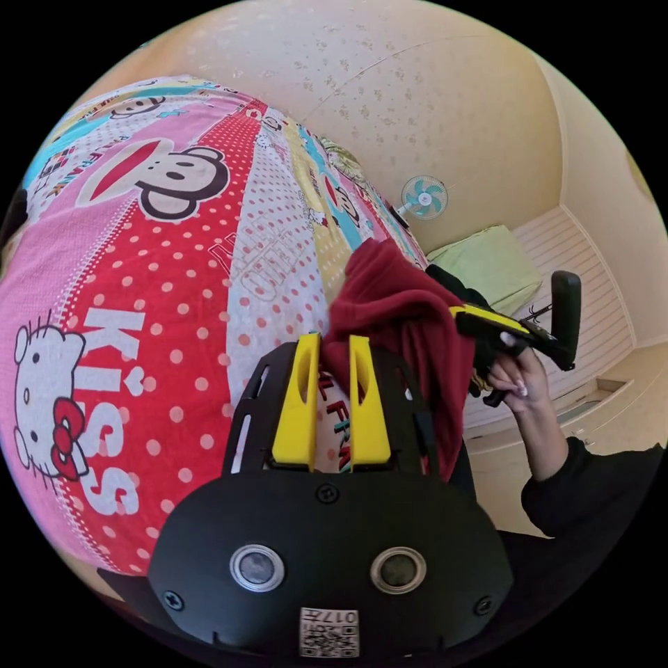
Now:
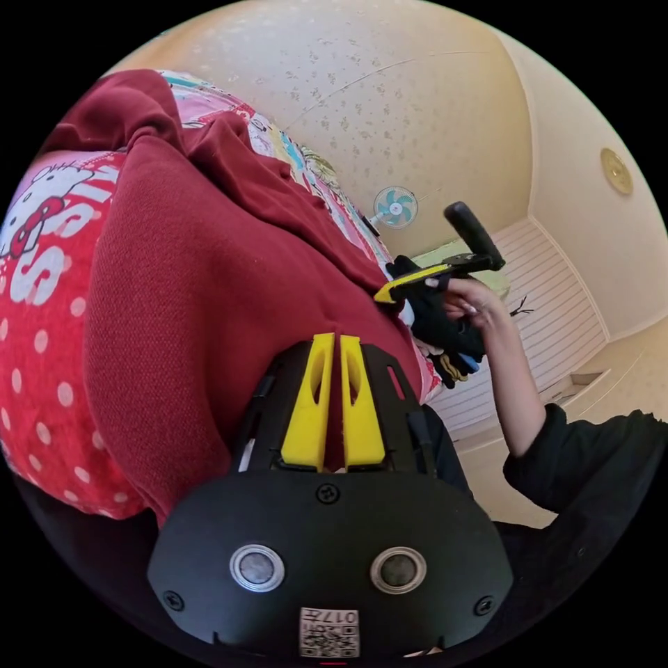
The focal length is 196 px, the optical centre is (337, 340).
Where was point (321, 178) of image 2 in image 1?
[344, 173]
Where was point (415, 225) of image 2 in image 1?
[445, 215]
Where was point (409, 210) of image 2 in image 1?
[439, 200]
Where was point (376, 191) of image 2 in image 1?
[404, 180]
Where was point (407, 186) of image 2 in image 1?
[436, 175]
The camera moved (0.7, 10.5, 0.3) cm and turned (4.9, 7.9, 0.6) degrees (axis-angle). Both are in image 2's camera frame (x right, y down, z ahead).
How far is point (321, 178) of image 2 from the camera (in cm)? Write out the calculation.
Match in image 1: (344, 173)
Lens distortion: too large to triangulate
Depth: about 95.3 cm
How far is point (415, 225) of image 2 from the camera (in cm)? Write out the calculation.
Match in image 1: (445, 215)
Lens distortion: too large to triangulate
Depth: about 196.3 cm
